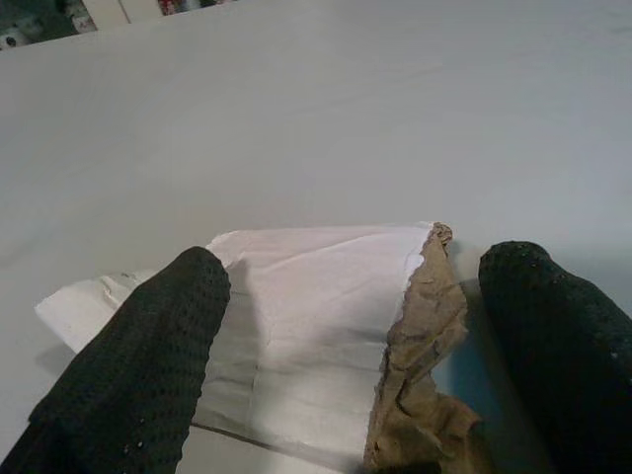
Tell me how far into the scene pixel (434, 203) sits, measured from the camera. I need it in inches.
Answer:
5.0
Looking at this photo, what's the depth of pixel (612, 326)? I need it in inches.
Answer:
2.4
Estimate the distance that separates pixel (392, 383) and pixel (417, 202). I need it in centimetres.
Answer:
6.9
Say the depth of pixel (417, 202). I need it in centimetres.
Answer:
13.0
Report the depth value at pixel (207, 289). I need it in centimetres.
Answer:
8.5
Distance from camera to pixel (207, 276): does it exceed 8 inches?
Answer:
no
